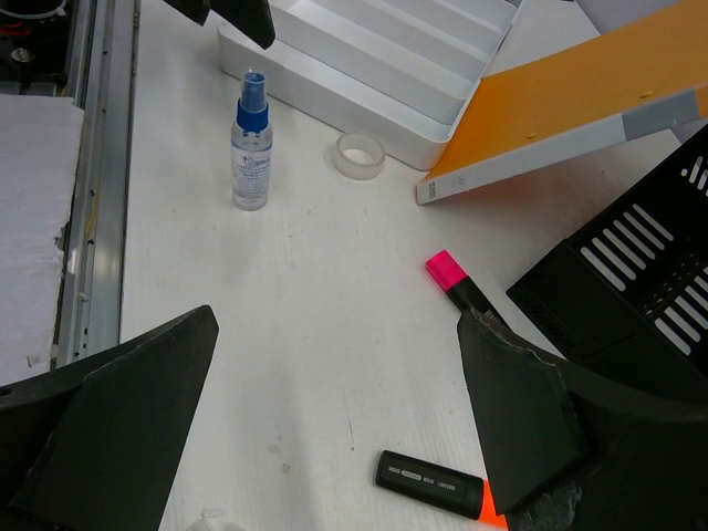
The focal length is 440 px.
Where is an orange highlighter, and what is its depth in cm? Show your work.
Pixel: (429, 482)
Edge pixels: (438, 507), (451, 469)
Size in the image = sqrt((451 - 438)**2 + (507 - 469)**2) = 40 px
Physical size ~ 2.6 cm
Depth = focal length * physical size / size in the image = 440 * 2.6 / 40 = 28.6 cm
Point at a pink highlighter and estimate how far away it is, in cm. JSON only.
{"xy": [451, 272], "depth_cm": 38.4}
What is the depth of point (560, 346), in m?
0.383
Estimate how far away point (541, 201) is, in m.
0.480
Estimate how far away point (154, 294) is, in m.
0.333
